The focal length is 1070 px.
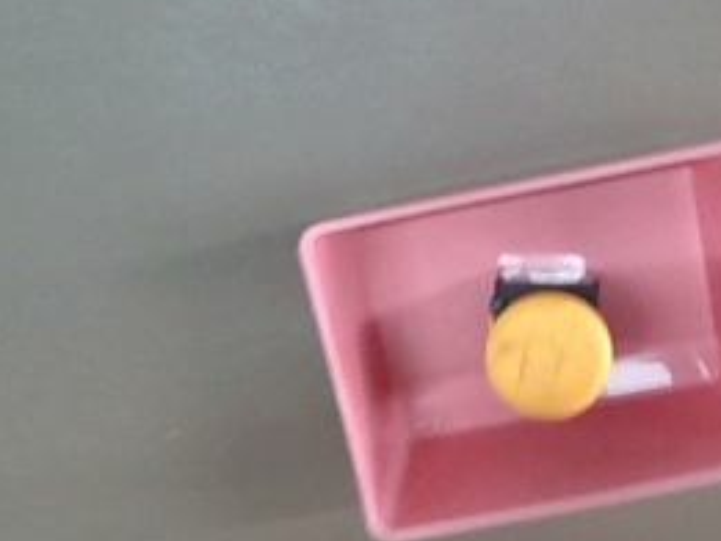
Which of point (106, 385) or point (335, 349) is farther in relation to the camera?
point (106, 385)

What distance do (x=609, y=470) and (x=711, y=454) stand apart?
36 millimetres

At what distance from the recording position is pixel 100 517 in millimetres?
436

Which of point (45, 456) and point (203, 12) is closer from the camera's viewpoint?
point (203, 12)

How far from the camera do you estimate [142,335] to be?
1.377 ft

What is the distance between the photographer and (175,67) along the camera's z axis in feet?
1.31

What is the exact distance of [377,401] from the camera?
388 millimetres

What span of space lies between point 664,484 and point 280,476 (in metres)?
0.16

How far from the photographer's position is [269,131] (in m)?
0.40

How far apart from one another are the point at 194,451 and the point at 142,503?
3.2 cm

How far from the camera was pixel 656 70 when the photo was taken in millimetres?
383

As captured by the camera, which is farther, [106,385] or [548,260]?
[106,385]

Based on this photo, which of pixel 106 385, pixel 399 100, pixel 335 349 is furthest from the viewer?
pixel 106 385

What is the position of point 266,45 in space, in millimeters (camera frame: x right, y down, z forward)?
(-33, -80, 395)

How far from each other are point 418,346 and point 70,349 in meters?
0.13

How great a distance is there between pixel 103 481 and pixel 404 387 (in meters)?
0.13

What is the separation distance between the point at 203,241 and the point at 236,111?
0.05 m

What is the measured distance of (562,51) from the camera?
1.264 ft

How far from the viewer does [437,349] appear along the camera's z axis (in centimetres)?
40.9

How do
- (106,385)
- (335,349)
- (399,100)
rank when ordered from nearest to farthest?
1. (335,349)
2. (399,100)
3. (106,385)

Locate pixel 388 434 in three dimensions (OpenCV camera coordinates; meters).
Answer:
(0.011, 0.061, 0.392)

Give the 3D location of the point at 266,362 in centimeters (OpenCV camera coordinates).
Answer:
(-3.5, 3.6, 41.8)

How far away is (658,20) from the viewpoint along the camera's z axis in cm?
38.0
